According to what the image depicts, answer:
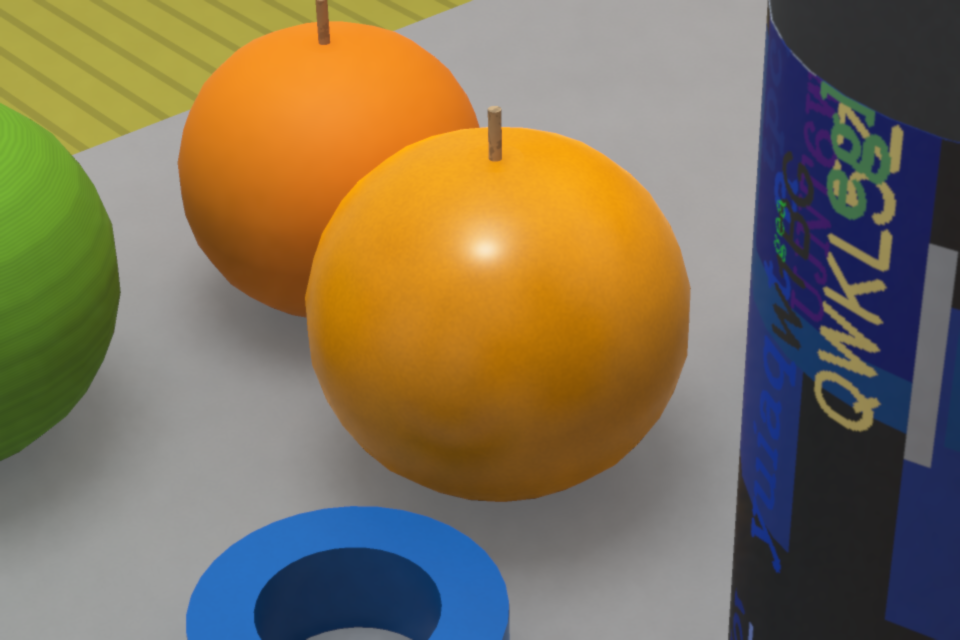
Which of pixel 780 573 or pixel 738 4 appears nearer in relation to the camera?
pixel 780 573

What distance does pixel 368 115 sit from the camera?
1.393ft

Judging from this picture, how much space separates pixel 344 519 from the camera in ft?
1.227

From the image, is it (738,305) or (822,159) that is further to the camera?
(738,305)

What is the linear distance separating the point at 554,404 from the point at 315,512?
0.156 feet

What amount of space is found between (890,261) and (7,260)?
199 mm

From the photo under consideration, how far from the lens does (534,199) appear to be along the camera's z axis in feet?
1.224

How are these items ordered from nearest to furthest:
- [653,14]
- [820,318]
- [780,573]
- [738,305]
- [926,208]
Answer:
[926,208] < [820,318] < [780,573] < [738,305] < [653,14]

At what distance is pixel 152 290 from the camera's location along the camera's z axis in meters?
0.473

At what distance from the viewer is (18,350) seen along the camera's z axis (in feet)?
1.258

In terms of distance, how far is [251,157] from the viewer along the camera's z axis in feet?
1.394

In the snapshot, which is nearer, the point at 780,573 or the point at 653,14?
the point at 780,573

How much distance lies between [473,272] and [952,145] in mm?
156

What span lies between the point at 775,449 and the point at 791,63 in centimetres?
5.3

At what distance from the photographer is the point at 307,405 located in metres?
0.435

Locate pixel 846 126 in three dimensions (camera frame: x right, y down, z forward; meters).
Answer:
(0.040, -0.021, 0.228)

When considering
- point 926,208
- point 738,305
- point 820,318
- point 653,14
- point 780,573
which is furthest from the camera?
point 653,14

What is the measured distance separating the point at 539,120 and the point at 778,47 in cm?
29.6

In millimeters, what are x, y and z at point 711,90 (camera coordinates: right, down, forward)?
(61, -60, 547)

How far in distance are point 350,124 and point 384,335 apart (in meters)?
0.068

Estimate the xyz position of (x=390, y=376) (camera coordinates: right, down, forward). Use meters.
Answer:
(-0.016, 0.010, 0.372)

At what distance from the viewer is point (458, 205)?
372mm

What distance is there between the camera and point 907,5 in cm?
21.5
